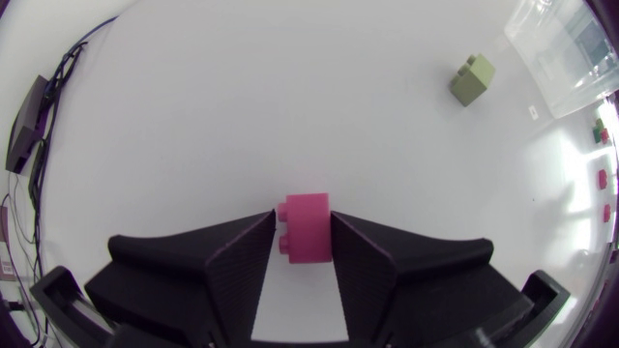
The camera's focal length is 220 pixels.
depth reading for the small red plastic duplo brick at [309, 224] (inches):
3.8
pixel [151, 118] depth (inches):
5.8
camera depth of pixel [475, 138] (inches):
5.0
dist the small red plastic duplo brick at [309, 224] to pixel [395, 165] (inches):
2.7
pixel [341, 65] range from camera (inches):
5.8
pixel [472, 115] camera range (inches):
5.2
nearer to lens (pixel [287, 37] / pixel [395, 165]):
pixel [395, 165]
